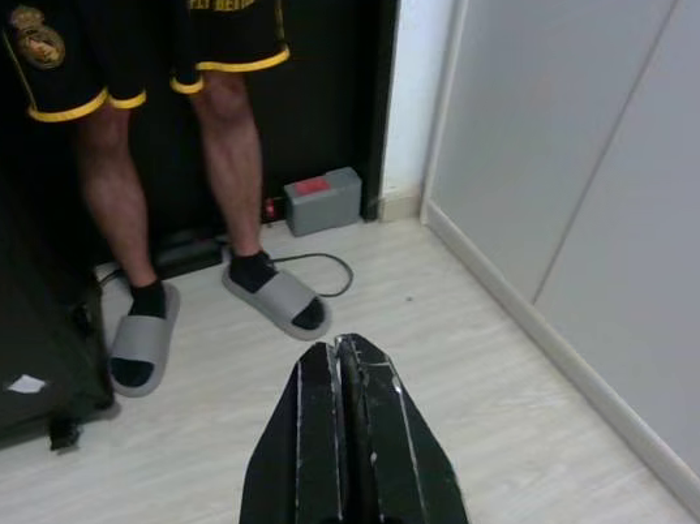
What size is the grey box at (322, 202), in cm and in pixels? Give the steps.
Actual size ≈ 17.5 cm
Edge pixels: (287, 212), (360, 192)
Size in the image = √((360 − 287)² + (212 − 192)²) = 76 px
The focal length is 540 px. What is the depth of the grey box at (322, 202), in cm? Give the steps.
Distance from the camera = focal length × actual size ÷ size in the image = 540 × 17.5 ÷ 76 = 124.3 cm
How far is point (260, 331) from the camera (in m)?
1.113
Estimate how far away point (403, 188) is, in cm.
127.4
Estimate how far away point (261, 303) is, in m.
1.116
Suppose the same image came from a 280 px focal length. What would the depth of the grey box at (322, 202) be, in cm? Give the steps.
Distance from the camera = focal length × actual size ÷ size in the image = 280 × 17.5 ÷ 76 = 64.5 cm
